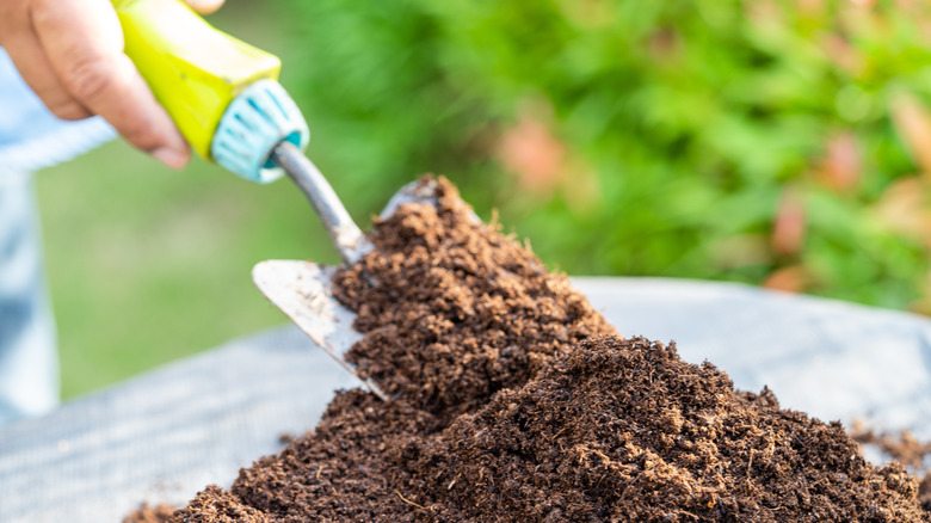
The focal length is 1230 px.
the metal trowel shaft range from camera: 23.3 in
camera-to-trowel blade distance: 22.5 in
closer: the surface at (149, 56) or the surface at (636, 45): the surface at (149, 56)
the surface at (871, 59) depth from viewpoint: 30.9 in
